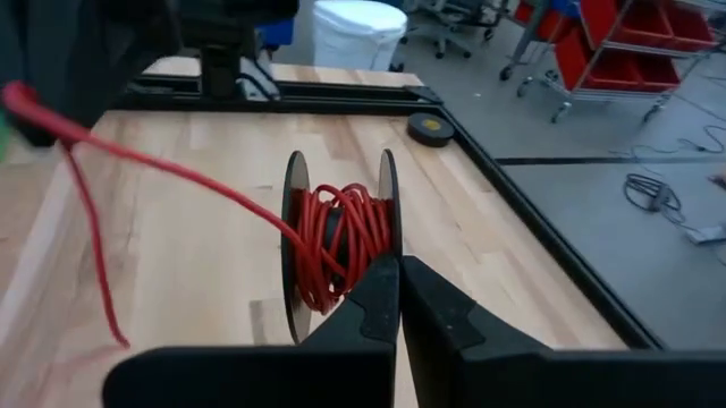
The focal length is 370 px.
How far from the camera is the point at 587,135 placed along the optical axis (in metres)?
2.749

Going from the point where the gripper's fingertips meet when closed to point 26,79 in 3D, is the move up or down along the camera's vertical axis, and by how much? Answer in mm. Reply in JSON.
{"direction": "up", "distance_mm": 50}

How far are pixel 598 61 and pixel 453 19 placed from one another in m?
1.285

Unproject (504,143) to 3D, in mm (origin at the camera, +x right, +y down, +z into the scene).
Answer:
(903, -407, 2375)

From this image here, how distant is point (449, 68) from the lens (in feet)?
10.511

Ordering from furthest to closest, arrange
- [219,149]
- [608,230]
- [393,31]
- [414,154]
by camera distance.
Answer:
[608,230], [393,31], [414,154], [219,149]

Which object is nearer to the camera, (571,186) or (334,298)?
(334,298)

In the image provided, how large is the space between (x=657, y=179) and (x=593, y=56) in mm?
962

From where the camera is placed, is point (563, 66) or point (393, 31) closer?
point (393, 31)

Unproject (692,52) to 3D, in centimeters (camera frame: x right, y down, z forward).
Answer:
(250.9, -117.7, 279.0)

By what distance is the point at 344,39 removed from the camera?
1.570m

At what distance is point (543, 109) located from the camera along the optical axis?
2.953 meters

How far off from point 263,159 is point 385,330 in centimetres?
44.0

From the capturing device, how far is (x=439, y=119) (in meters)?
0.625

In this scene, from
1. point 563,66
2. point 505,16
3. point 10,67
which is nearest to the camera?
point 10,67

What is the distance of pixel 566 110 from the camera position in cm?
283.3

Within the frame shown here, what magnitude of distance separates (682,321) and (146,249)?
2.002m

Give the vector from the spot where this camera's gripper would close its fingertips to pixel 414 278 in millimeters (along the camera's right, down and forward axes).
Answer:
(1, -1, -22)

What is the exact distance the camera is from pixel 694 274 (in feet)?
5.827

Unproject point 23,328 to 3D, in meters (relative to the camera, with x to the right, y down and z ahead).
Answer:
(-0.252, 0.090, 0.268)

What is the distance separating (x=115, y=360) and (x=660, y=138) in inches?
152.50

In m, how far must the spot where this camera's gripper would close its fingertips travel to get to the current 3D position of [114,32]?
0.127

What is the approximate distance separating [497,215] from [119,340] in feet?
1.415

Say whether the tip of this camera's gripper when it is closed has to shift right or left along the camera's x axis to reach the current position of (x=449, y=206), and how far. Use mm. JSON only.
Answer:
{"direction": "right", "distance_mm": 101}

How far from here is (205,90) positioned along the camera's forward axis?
0.520m

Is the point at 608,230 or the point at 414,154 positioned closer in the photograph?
the point at 414,154

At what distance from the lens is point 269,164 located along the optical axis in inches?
18.42
